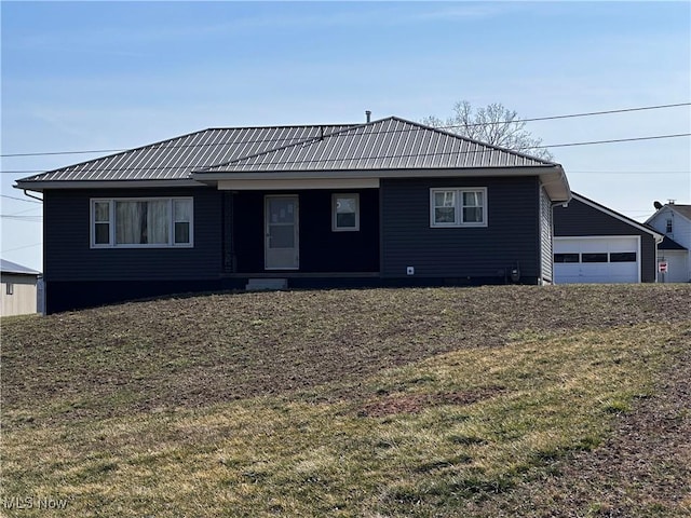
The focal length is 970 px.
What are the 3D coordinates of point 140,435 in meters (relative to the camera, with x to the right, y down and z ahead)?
(-2.24, 1.93, 10.58)

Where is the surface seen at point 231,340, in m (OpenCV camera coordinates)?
(-1.82, 1.31, 15.48)

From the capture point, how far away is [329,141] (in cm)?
2408

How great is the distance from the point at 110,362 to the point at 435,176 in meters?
9.18

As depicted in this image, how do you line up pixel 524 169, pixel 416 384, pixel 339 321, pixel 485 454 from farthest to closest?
pixel 524 169
pixel 339 321
pixel 416 384
pixel 485 454

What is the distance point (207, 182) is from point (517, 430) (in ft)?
49.1

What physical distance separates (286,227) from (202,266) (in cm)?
223

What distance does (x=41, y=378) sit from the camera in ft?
47.4

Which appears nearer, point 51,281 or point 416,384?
point 416,384

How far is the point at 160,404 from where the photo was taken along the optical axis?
12.3 meters

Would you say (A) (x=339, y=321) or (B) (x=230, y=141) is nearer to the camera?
(A) (x=339, y=321)

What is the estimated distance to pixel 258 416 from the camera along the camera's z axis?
1075 centimetres

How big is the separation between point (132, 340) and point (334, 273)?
23.1ft

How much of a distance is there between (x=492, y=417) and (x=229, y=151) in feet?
55.4

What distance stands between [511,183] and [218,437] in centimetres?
1317

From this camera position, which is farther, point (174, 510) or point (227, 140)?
point (227, 140)

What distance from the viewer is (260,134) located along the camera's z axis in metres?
26.4

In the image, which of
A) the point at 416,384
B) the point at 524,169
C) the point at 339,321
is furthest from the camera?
the point at 524,169

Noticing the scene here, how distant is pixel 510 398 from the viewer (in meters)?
9.76

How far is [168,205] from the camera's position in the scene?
76.0ft

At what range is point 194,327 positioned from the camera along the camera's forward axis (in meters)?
16.5

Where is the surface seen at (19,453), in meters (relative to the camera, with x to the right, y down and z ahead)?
(-3.54, 2.12, 10.50)

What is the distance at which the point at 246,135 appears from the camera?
2634 cm
